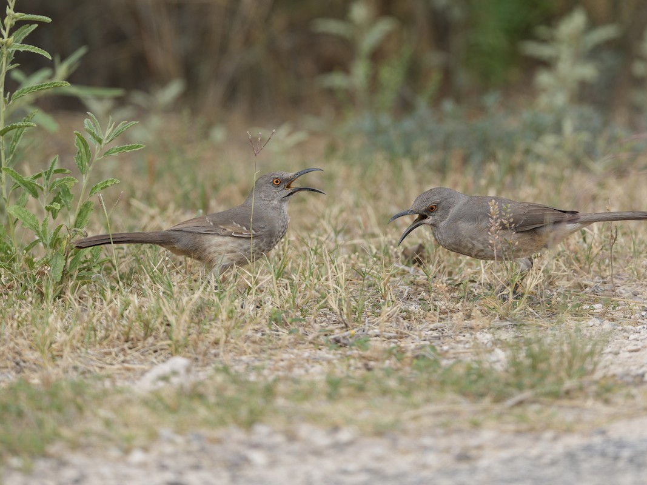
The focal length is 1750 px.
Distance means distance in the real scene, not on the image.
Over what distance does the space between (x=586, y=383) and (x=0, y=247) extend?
13.3 ft

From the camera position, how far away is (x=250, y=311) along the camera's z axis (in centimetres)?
955

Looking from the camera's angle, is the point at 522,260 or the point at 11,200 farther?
the point at 11,200

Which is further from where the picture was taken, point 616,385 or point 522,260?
point 522,260

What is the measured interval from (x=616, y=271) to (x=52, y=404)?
5661mm

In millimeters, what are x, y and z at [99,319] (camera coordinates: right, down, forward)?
(-1198, 414, 9354)

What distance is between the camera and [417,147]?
58.9 ft

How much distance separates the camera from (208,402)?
24.0 ft

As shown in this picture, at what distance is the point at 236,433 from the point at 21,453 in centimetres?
87

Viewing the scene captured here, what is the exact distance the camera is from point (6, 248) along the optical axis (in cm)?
1038

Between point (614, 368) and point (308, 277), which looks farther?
point (308, 277)

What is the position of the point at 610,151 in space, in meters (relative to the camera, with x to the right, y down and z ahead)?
(2.76, -0.88, 16.86)

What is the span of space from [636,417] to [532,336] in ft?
6.59

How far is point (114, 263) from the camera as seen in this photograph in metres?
10.5

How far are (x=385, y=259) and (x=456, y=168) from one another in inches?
209

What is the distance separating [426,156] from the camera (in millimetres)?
17396

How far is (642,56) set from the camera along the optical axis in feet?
77.7

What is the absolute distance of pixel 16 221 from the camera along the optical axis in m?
10.3

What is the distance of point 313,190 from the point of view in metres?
12.4

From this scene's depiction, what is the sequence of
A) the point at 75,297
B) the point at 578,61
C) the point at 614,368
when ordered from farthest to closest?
1. the point at 578,61
2. the point at 75,297
3. the point at 614,368

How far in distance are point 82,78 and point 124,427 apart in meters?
19.7

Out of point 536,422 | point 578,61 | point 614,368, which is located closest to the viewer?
point 536,422

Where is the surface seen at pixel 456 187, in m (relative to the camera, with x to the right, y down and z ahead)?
(1.18, -0.49, 15.48)
